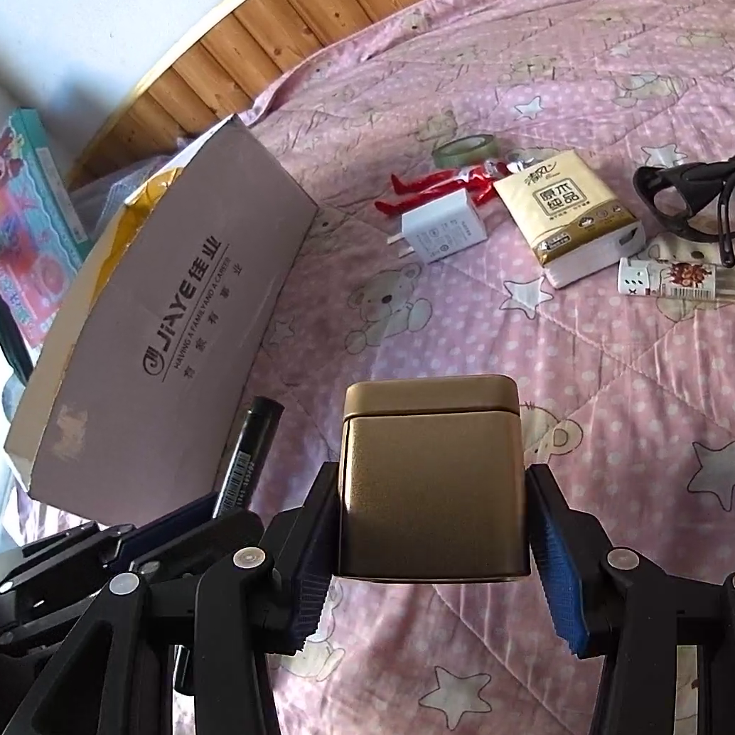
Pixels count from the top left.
The small toothpick tube has a depth from the camera of 7 inches.
The real-world width of the gold tin box is close to 2 inches.
When the gold tin box and the pink bear-print bedspread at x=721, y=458 are compared by distance to the camera, the closer is the gold tin box.
The real-world distance between the gold tin box at x=433, y=479 and the small toothpick tube at x=700, y=279 is approximately 6 inches.
